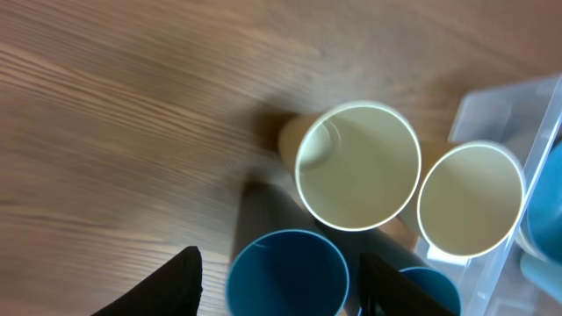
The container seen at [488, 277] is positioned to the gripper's right.
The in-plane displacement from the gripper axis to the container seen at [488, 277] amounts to 19.8 cm to the right and 14.9 cm down.
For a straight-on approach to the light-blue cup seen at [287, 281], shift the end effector 0.5 cm to the right and 15.4 cm down.
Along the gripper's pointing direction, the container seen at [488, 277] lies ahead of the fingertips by 12.3 cm.
